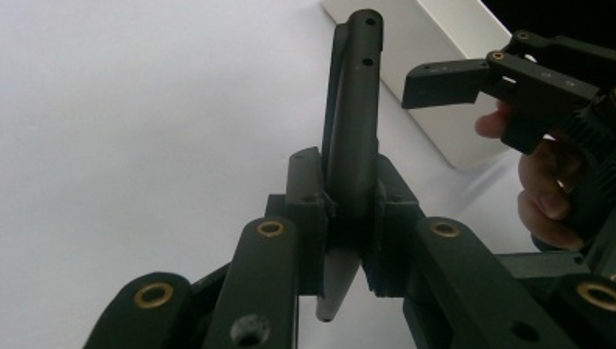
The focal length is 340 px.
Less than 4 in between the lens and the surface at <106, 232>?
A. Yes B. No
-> B. No
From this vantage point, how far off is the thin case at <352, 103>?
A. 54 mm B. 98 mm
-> B. 98 mm
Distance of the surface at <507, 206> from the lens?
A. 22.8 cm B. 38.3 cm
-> B. 38.3 cm
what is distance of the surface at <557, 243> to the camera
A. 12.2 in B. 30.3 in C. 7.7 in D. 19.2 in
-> C. 7.7 in
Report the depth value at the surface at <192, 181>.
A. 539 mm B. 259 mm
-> B. 259 mm
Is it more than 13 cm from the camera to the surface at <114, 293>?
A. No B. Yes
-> B. Yes
